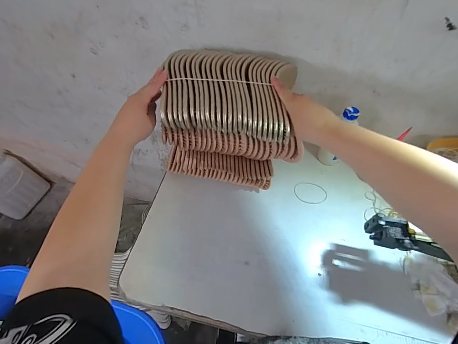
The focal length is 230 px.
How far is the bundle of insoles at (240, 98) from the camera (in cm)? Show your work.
Opposite edges: (160, 115), (288, 115)
Actual size ≈ 26.6 cm
Size in pixels = 288 - 160 = 128 px
Distance from the camera = focal length * actual size / size in pixels = 230 * 26.6 / 128 = 47.8 cm
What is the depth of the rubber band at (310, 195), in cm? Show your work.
Opposite edges: (293, 190), (327, 196)
Actual size ≈ 9.1 cm
Size in pixels = sqrt((327 - 293)^2 + (196 - 190)^2) = 35 px
Distance from the camera = focal length * actual size / size in pixels = 230 * 9.1 / 35 = 59.8 cm
